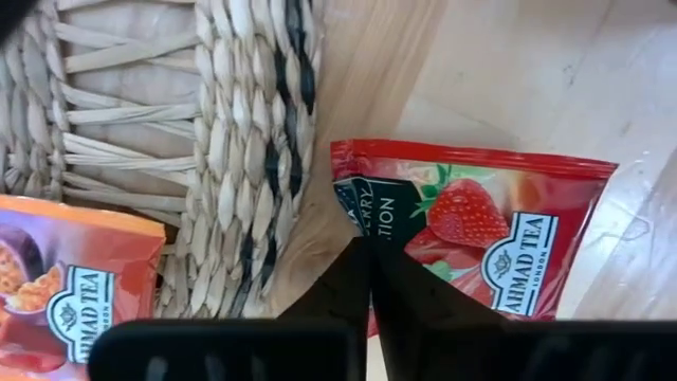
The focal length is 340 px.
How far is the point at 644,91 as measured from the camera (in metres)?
0.100

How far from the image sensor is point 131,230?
8.6 centimetres

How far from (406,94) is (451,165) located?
23 millimetres

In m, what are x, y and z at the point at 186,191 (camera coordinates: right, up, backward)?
(-0.040, 0.001, -0.088)

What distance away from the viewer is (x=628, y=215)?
0.110 metres

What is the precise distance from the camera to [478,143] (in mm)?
99

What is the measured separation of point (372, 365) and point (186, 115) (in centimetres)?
9.8

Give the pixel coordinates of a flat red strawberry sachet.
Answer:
(477, 229)

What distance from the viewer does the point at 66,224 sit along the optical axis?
8.3 centimetres

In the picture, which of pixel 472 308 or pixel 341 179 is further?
pixel 341 179

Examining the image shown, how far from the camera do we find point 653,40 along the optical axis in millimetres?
96

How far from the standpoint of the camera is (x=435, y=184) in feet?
0.312

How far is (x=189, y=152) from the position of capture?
8.6cm

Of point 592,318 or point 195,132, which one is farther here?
point 592,318

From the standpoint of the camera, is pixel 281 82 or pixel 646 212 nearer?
pixel 281 82

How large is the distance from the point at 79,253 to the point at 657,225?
17.3cm

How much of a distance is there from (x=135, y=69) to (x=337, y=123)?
0.051 metres

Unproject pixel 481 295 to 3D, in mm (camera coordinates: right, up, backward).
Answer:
(43, -31, -103)
